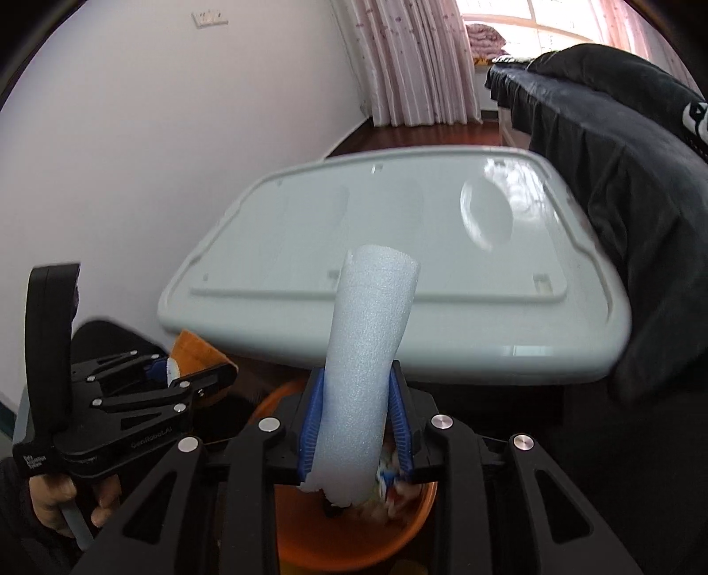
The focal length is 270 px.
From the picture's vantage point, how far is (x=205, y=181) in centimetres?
69.5

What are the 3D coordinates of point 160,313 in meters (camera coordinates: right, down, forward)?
(-0.321, 0.014, 0.361)

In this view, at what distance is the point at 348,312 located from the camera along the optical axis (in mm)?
121

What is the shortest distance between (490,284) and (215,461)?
26.3 cm

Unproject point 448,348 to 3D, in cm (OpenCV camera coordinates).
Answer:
(7.6, 3.6, 21.7)

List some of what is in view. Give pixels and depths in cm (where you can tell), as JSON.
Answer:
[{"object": "white foam tube", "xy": [372, 327], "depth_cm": 11.6}, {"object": "orange bin", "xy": [354, 544]}]

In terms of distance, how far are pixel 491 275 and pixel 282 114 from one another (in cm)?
117.3

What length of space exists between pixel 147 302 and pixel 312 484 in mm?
725

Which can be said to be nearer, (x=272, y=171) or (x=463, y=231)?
(x=463, y=231)

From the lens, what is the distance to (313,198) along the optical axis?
45.1 centimetres

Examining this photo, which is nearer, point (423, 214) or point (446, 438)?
point (446, 438)

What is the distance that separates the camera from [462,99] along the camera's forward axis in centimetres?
142.7

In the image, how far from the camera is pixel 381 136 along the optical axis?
1703mm

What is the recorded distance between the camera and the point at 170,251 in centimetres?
63.1

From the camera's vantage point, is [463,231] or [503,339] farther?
[463,231]

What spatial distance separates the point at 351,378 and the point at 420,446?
4.7cm

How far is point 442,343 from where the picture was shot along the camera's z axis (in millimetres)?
221

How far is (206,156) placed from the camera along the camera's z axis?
67.3 centimetres
